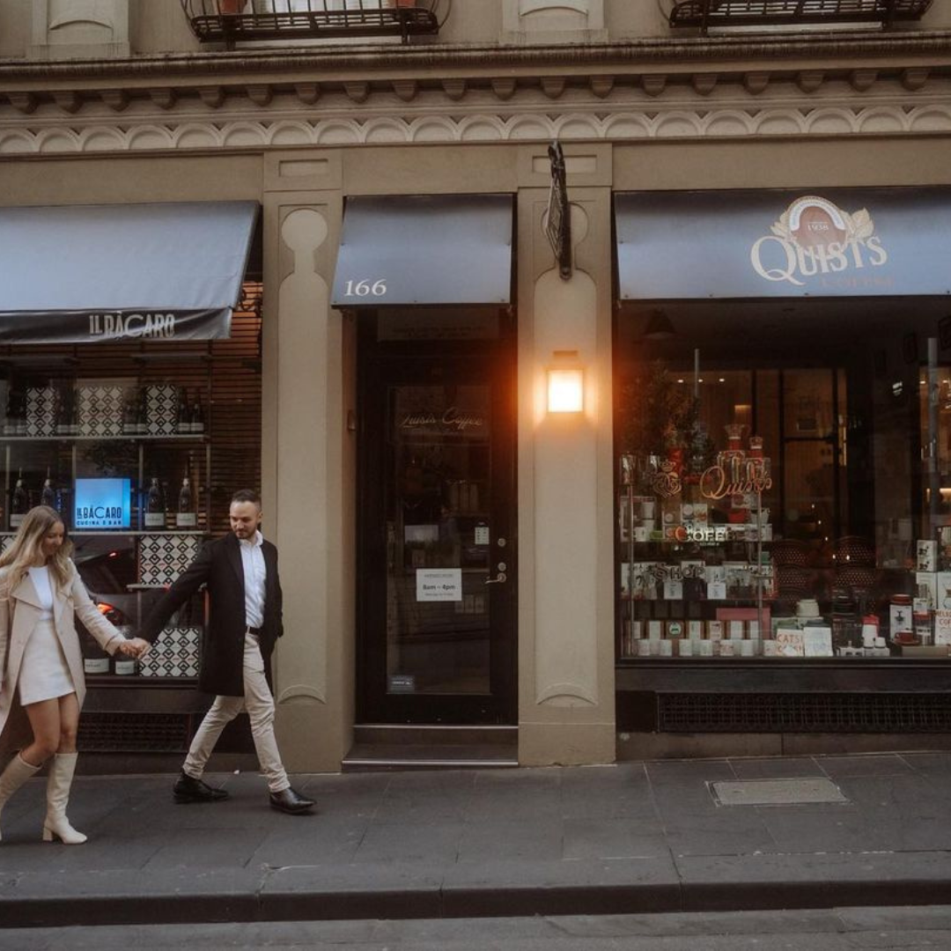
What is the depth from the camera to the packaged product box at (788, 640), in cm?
825.0
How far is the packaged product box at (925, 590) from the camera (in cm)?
835.9
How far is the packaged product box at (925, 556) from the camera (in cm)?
842.2
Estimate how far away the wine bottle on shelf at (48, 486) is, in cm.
848.4
